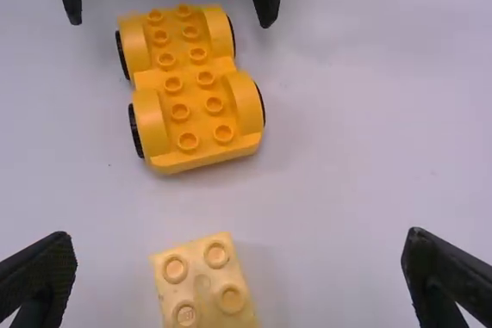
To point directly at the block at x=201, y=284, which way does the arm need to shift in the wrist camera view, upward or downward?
Down, in the camera frame.
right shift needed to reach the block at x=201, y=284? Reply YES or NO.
NO
